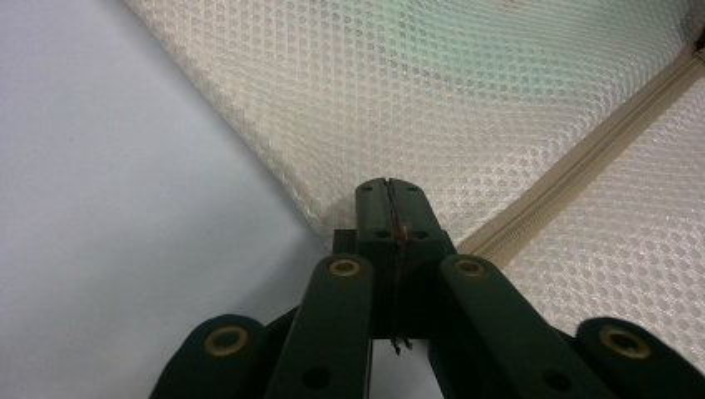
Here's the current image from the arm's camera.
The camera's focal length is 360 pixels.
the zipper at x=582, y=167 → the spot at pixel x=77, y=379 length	17.1 centimeters
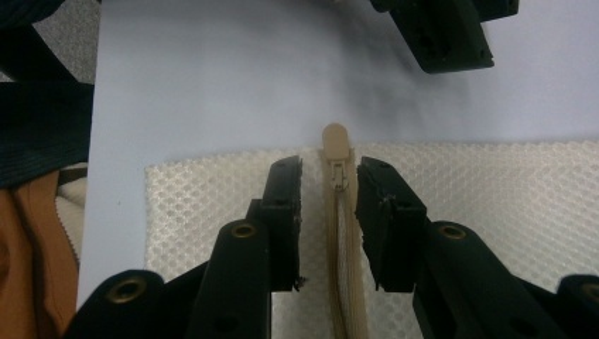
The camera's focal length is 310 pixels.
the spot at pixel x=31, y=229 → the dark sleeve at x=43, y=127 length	10.9 centimeters
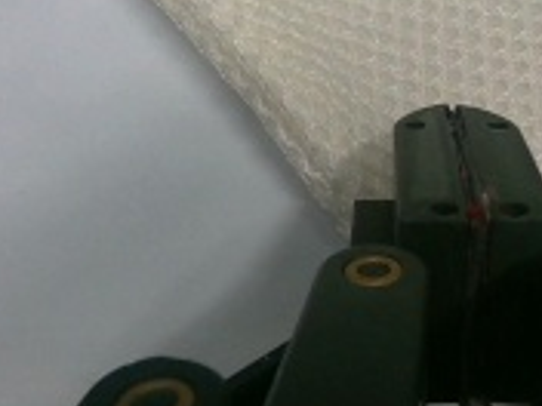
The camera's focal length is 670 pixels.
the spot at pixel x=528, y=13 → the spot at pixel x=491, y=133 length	4.5 centimeters
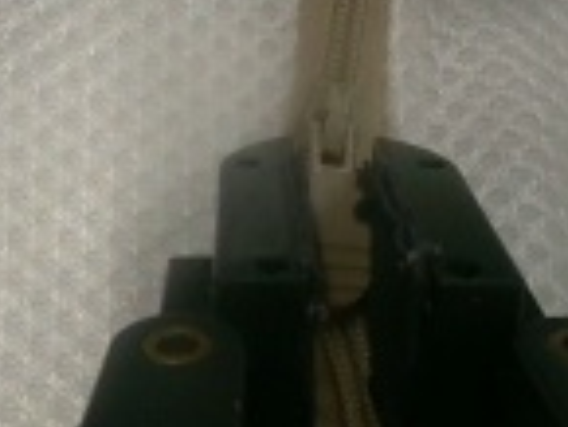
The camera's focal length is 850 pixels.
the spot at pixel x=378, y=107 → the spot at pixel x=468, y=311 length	3.5 centimeters
